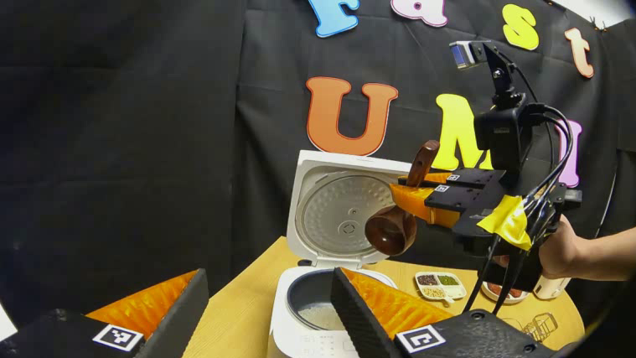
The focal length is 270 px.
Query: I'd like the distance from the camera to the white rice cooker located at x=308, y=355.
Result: Roughly 265 millimeters
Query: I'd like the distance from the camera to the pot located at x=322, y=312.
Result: Roughly 490 millimeters
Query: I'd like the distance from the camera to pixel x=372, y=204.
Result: Roughly 487 millimeters
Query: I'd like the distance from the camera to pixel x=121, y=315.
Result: Roughly 76 millimeters
